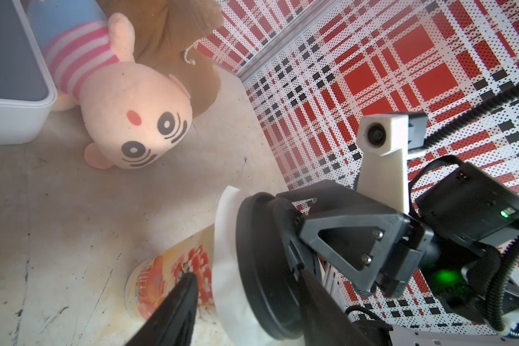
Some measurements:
Operator: According to the camera on the gripper, do we move up or down to point at the brown plush at pixel (x=170, y=23)?
Robot: Go up.
Operator: Does the brown plush at pixel (x=170, y=23) lie left or right of the jaws?
Robot: Left, no doubt.
Operator: Looking down the gripper's axis, how far ahead of the tips is the brown plush at pixel (x=170, y=23)?
Robot: Roughly 9.5 inches ahead of the tips.
